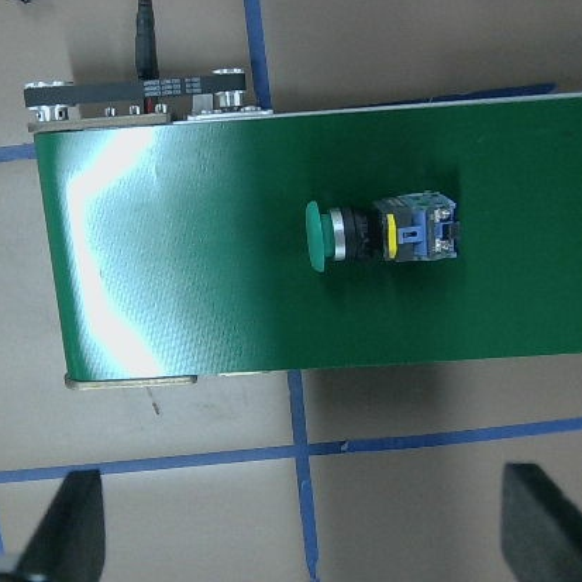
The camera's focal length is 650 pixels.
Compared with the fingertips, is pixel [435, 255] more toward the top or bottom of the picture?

Top

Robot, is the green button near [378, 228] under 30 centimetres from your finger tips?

Yes

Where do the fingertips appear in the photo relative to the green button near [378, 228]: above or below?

Below

